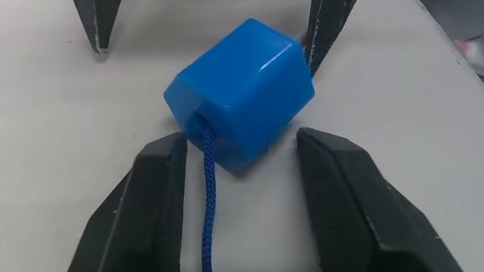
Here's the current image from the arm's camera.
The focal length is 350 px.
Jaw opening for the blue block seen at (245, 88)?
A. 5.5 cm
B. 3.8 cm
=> B.
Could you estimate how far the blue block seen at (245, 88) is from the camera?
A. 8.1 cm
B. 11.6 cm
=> A.
